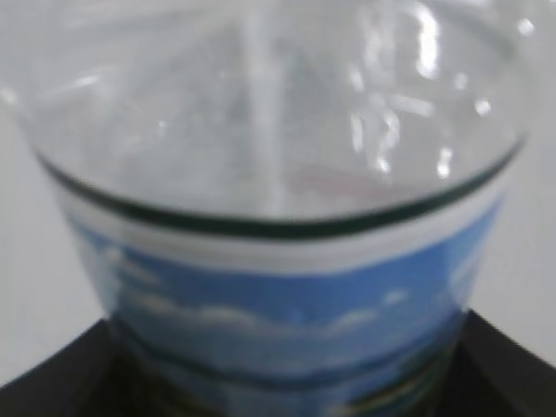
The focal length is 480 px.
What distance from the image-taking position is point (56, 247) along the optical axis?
388 millimetres

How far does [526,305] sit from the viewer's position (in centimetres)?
32.7

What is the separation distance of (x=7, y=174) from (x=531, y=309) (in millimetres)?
401

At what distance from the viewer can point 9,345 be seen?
1.237 ft

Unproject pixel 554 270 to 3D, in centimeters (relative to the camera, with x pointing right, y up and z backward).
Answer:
(18.5, -4.1, -32.4)

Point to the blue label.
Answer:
(287,306)

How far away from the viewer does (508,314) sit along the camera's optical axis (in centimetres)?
32.7

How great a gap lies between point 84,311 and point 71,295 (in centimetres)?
1.9

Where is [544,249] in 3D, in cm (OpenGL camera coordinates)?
(18.1, -2.8, -32.9)

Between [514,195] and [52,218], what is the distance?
1.129 ft

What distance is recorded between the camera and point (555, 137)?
328mm

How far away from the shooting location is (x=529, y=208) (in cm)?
33.1

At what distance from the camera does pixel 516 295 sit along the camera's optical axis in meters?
0.33

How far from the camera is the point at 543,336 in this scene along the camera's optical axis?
326mm

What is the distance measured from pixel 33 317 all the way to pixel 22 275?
35 millimetres
